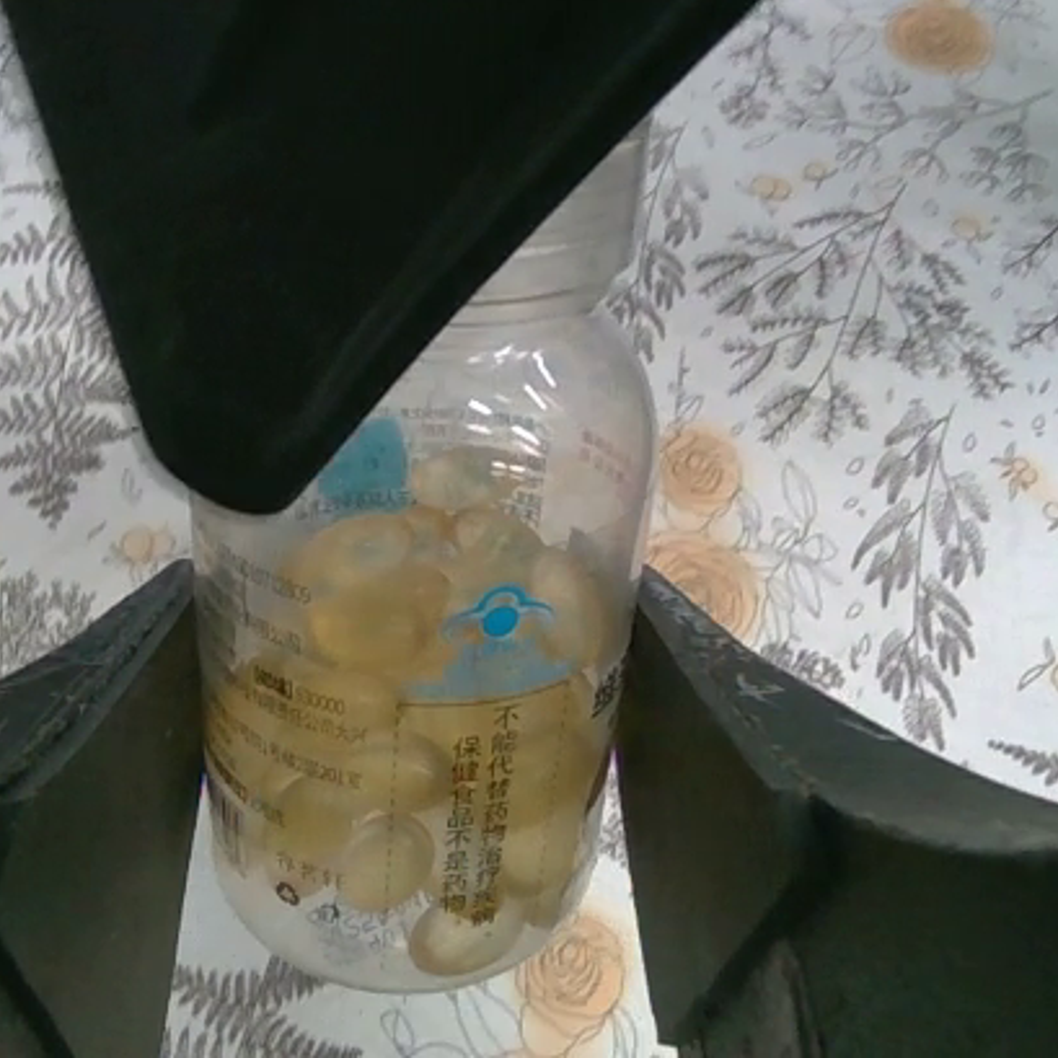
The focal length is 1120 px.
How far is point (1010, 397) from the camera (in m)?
0.348
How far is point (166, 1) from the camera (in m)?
0.072
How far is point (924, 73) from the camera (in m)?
0.420
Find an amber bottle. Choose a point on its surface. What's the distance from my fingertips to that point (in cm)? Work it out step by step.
Where the fingertips would meet: pixel (410, 589), depth ≈ 14.9 cm
Amber bottle: pixel (433, 673), depth ≈ 10.8 cm
Forward = object depth - fingertip depth = 10.8 - 14.9 = -4.1 cm
Right of the fingertips ≈ 0.3 cm
Down from the fingertips ≈ 0.3 cm
Straight-line distance = √(forward² + right² + down²) = √((-4.1)² + 0.3² + 0.3²) = 4.1 cm
